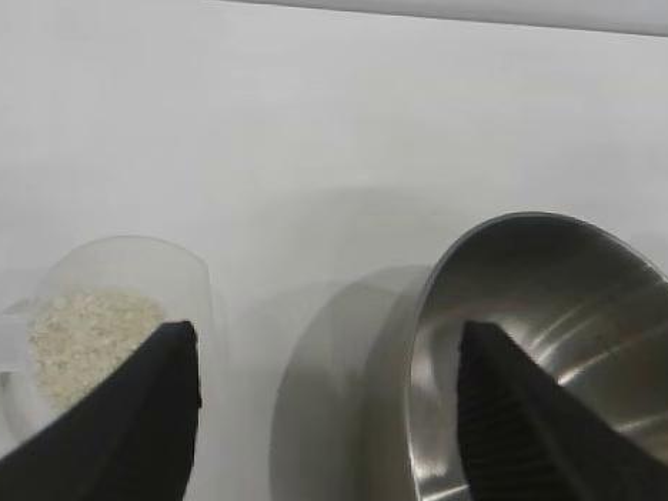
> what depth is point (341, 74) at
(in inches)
Point (341, 74) sits about 18.8 in away.
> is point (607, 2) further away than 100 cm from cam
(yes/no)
No.
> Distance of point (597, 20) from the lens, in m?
Approximately 0.637 m.
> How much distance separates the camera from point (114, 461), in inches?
Around 3.2 in.
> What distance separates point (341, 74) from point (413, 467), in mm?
About 288 mm, straight-line.
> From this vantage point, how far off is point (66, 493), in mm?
That's 74 mm.
